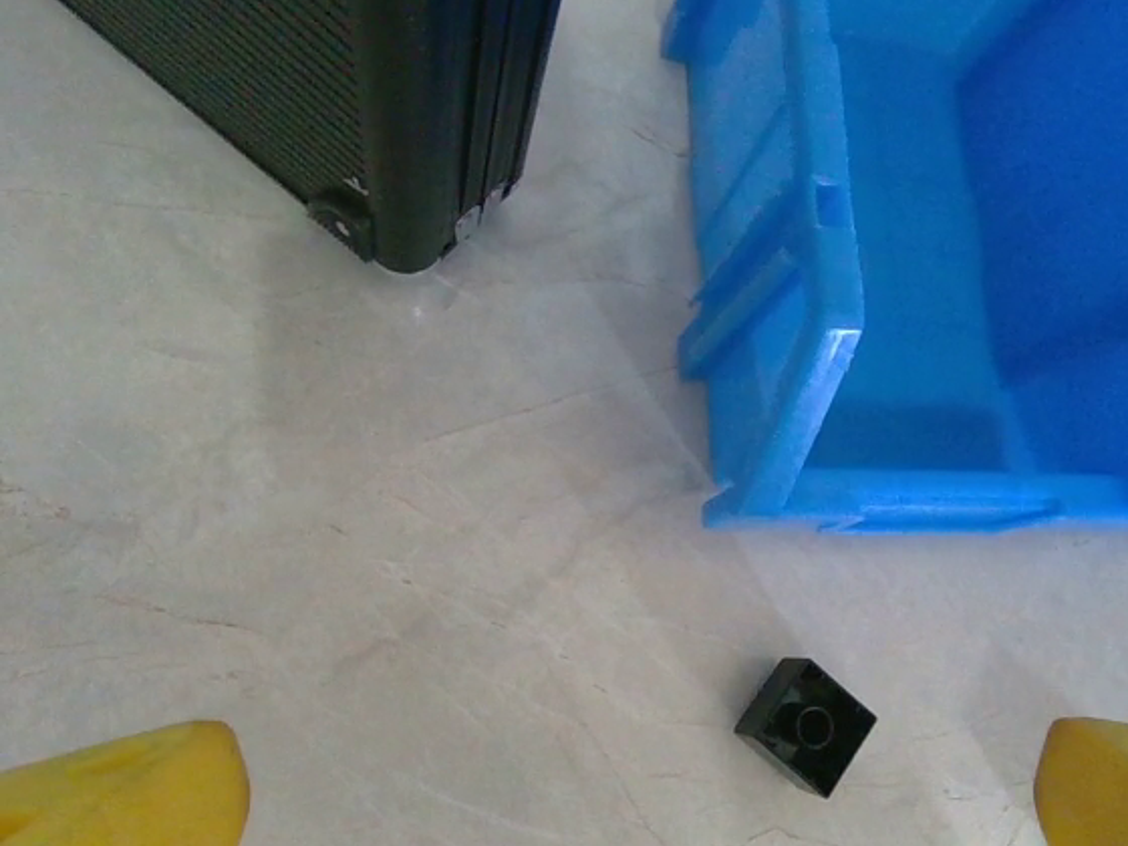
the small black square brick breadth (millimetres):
36
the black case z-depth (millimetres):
174
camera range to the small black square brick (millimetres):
252
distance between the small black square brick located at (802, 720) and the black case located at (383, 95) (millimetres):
212
